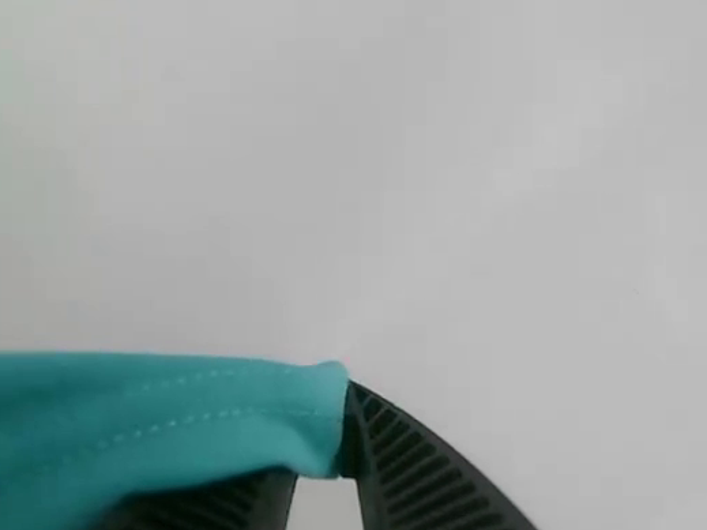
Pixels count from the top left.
Question: What depth would a depth sensor at the camera report for the point at x=485, y=6?
Answer: ~51.9 centimeters

Question: Could you tell me how far apart the point at x=541, y=278 and the point at x=333, y=312 really are?
Answer: ~19.4 centimeters

Question: Tell me the distance between the camera and the point at x=70, y=288.
Answer: ~59.4 centimeters

Question: distance camera the point at x=333, y=312
Answer: ~57.7 centimeters

Question: Depth estimate for the point at x=510, y=390, please.
Answer: ~57.0 centimeters

Question: What's the 3D distance the point at x=70, y=288 to the point at x=244, y=209?
Answer: ~18.6 centimeters

